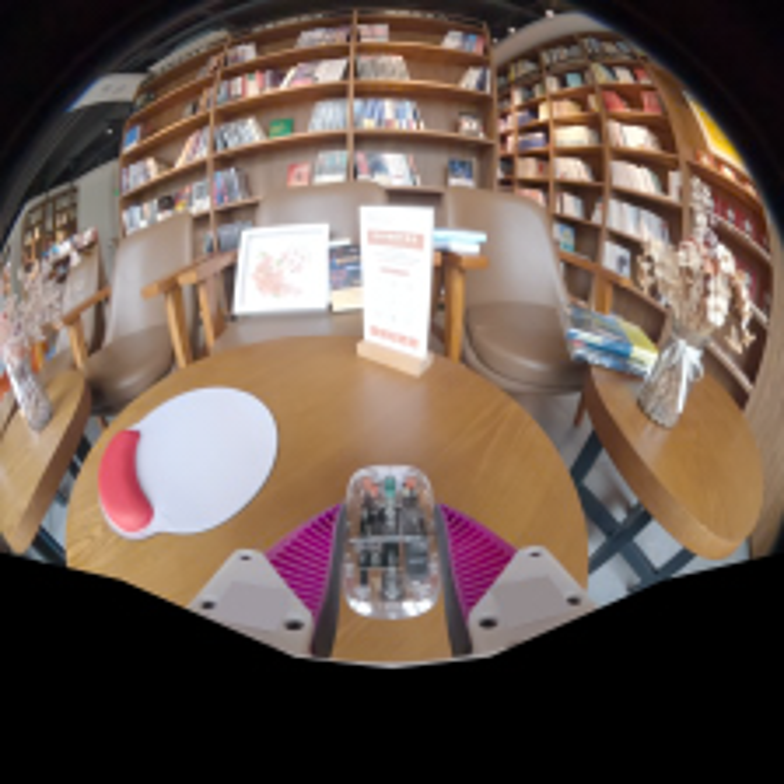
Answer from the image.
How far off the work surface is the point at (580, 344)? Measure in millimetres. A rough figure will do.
29

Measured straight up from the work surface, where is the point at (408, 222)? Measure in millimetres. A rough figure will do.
202

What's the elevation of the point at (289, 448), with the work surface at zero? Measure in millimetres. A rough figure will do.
0

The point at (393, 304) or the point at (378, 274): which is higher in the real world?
point at (378, 274)

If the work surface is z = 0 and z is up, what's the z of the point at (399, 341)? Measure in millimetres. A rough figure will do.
36

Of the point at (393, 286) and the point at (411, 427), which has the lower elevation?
point at (411, 427)

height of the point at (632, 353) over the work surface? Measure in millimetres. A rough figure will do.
39

